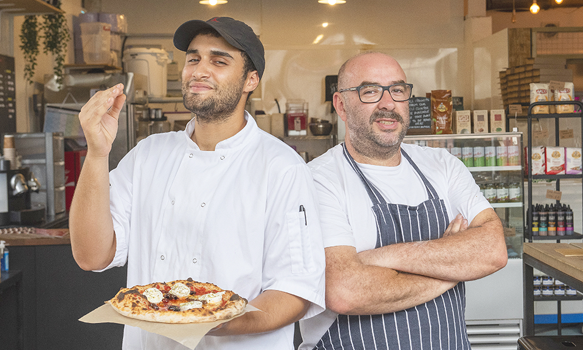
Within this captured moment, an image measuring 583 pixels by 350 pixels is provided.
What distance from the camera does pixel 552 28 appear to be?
6998mm

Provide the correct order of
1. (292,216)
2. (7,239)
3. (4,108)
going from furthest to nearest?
(4,108) > (7,239) > (292,216)

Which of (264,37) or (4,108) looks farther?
(264,37)

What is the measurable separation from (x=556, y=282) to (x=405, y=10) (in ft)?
14.4

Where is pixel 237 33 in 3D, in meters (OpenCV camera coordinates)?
(-0.14, -0.38, 1.49)

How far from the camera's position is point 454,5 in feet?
24.5

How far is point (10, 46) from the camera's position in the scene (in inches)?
182

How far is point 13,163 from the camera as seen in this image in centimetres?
387

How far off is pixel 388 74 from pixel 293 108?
4.43 m

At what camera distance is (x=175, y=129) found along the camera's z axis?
19.1 feet

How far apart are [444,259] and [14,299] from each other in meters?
2.42

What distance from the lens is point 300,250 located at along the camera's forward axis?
1390 mm

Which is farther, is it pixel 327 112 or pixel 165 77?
pixel 327 112

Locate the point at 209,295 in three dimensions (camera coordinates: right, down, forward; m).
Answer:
(-0.18, 0.27, 1.24)

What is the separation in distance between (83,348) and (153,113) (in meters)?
2.76

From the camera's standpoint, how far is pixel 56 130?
190 inches

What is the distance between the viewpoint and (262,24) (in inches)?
287

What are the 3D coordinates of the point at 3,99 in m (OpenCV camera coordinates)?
(-2.28, -0.59, 4.43)

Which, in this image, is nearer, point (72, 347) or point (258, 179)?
point (258, 179)

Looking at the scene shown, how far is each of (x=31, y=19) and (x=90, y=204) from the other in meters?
3.92

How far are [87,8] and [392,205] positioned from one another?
20.6ft

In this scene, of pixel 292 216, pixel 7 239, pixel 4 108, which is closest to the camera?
pixel 292 216

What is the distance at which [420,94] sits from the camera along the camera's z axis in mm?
7369
